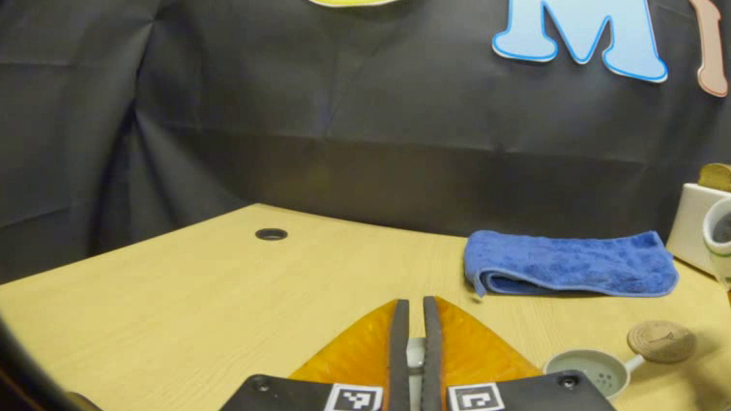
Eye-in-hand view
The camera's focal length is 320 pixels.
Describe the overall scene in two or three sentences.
A gripper with orange fingers reaches over a light wooden table with a folded blue cloth, a shallow pale dish-like item and a round brown disc on it. At the right edge are a white toaster-like object and part of another white item. A dark sheet with large colorful cutout letters hangs behind the table.
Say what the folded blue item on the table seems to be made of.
It seems to be made of soft, fluffy fabric, like a microfiber or terry towel.
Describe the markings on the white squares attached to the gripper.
Black-and-white blocky tag patterns
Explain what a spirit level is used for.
A spirit level is used to check whether a surface is perfectly horizontal or vertical.
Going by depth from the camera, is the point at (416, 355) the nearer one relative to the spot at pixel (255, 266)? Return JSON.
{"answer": true}
